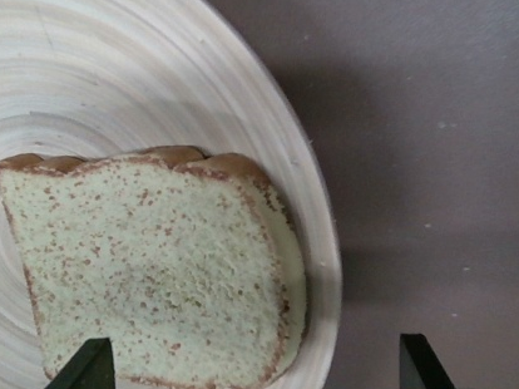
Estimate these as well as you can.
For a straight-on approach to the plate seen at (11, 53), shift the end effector 11.4cm to the left and 10.5cm up.
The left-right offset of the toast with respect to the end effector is 4.9cm to the left.
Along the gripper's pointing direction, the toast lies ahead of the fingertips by 5.5cm.
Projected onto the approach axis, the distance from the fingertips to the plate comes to 6.9cm.
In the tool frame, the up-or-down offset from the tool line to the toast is 0.9cm up.
